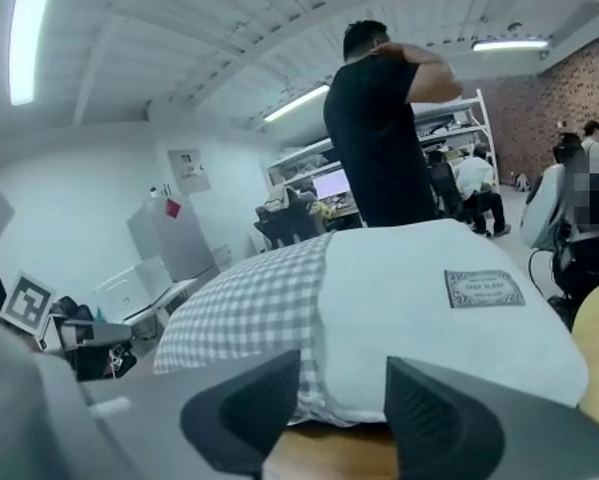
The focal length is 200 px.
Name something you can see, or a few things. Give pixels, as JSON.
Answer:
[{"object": "small label", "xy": [483, 290]}]

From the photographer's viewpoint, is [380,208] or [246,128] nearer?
[380,208]

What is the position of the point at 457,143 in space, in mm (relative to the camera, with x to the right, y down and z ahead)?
(2616, -1761, 2654)

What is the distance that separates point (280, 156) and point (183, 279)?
3726 millimetres

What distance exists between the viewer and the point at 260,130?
170.02 inches

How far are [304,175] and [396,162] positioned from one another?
3252 mm

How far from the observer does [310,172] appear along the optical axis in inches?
141.72

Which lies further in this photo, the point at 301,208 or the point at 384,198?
the point at 301,208

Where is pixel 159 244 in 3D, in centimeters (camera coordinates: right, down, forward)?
(-129.8, 2.4, 175.0)

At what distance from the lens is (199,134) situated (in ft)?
9.112

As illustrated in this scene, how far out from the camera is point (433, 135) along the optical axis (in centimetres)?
251.1

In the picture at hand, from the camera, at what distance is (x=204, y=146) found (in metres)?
2.840

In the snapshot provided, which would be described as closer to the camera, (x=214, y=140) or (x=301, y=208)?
(x=301, y=208)

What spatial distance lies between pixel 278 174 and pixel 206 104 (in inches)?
72.59

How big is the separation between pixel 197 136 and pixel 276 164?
1.637 meters

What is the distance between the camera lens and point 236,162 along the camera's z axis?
11.327 feet

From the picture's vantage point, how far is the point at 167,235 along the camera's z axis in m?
1.834

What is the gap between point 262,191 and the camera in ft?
13.043
